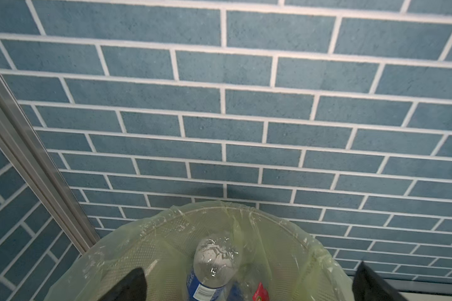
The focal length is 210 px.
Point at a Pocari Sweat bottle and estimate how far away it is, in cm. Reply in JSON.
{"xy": [217, 255], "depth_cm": 31.0}
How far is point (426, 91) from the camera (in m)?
0.265
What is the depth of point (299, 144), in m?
0.322
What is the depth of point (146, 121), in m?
0.317
